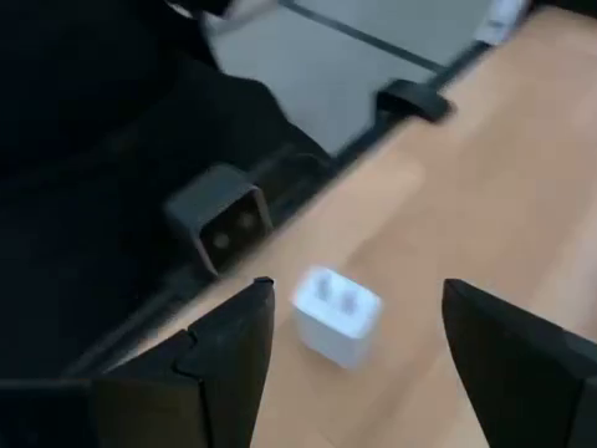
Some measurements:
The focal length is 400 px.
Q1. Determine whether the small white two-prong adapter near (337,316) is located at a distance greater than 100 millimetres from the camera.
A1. Yes

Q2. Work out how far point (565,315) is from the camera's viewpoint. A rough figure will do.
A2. 200 millimetres or so.

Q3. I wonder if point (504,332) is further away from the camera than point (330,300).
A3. No

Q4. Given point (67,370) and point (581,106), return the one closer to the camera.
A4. Point (67,370) is closer to the camera.

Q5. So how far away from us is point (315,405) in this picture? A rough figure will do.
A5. The depth is 185 millimetres.

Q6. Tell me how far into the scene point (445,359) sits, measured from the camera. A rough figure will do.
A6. 192 millimetres.

